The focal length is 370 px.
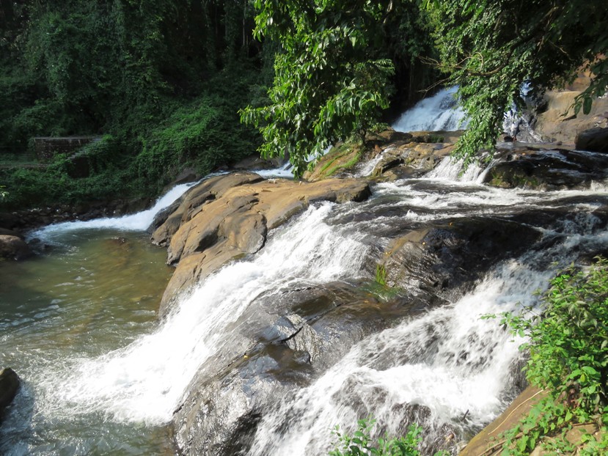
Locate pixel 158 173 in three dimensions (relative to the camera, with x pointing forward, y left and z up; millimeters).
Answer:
(16516, 6454, 2429)

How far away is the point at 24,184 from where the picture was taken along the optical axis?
14.0 metres

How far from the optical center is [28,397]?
537 centimetres

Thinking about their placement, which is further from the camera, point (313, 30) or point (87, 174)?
point (87, 174)

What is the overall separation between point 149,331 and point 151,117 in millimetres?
14712

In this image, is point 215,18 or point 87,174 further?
point 215,18

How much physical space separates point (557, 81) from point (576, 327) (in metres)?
6.80

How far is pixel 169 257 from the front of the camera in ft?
32.8

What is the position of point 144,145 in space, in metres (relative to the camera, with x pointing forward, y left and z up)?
(17.48, 7.49, 3.88)

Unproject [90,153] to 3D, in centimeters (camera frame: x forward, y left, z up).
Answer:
(1625, 933, 326)

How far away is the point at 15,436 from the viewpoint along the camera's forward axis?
4809 mm

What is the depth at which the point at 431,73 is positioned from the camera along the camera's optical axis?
18.9m

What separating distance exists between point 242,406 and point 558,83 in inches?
328

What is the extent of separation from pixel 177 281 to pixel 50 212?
949 cm

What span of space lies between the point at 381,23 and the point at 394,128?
15.3 m

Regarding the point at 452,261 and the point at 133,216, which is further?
the point at 133,216

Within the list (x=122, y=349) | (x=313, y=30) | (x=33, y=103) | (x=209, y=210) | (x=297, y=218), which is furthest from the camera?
(x=33, y=103)

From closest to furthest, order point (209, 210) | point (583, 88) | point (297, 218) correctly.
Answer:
point (297, 218) < point (209, 210) < point (583, 88)

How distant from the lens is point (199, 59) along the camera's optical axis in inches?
915

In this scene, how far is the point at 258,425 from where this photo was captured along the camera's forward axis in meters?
4.07

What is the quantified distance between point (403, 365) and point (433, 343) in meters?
0.46

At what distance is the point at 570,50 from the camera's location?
5.96 metres

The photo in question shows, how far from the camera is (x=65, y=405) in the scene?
5.21m
